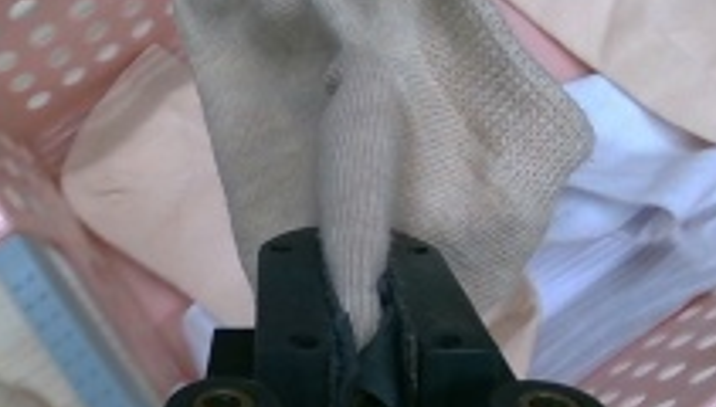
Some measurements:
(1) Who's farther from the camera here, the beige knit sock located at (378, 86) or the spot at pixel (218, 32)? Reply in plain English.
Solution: Probably the spot at pixel (218, 32).
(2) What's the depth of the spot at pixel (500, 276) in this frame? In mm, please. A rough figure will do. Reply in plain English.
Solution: About 129 millimetres from the camera.
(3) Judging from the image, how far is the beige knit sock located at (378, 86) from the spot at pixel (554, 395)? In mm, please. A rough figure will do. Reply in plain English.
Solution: That's roughly 67 millimetres.
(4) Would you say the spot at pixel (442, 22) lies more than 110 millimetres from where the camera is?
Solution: yes
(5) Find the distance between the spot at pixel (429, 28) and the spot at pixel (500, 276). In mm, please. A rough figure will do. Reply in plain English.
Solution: Around 46 millimetres, point to point.
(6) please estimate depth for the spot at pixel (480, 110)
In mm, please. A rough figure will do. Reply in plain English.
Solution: Looks like 131 millimetres.
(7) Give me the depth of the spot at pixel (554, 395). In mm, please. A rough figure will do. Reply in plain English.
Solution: Depth: 76 millimetres.
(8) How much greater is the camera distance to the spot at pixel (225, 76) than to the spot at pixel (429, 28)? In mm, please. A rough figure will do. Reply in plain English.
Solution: Around 26 millimetres deeper.
